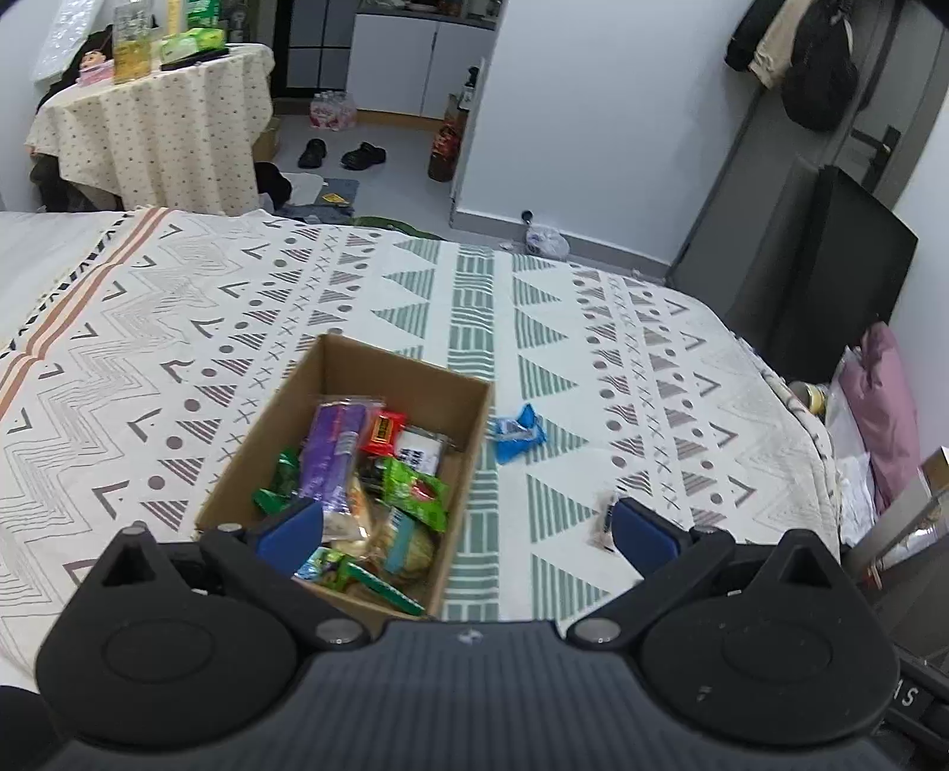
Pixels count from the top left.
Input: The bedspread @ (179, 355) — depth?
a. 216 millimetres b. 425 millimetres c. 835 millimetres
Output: b. 425 millimetres
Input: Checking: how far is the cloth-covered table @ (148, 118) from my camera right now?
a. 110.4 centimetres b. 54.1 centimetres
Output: b. 54.1 centimetres
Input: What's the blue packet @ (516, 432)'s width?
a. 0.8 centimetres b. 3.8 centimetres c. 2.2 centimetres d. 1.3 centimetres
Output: b. 3.8 centimetres
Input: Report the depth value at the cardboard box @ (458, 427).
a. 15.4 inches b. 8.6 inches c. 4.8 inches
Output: a. 15.4 inches
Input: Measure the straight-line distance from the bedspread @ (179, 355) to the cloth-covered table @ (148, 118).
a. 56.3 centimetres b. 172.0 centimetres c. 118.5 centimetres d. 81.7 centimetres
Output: a. 56.3 centimetres
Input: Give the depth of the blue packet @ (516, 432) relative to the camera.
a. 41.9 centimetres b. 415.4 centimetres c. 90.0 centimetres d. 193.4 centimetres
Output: a. 41.9 centimetres
